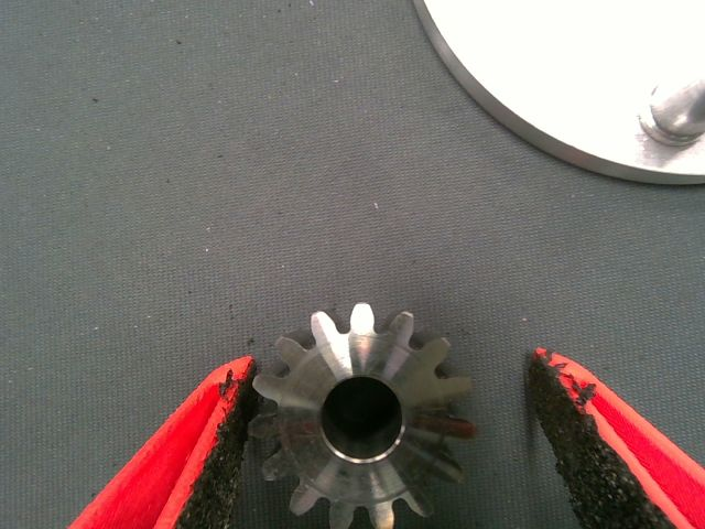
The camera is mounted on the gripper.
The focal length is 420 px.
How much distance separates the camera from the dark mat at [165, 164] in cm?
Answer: 10.7
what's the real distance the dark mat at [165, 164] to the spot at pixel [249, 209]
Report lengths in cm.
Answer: 2.5
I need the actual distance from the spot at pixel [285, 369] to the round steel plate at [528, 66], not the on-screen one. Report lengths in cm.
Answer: 8.8
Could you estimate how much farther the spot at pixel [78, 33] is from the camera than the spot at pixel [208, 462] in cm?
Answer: 4.1
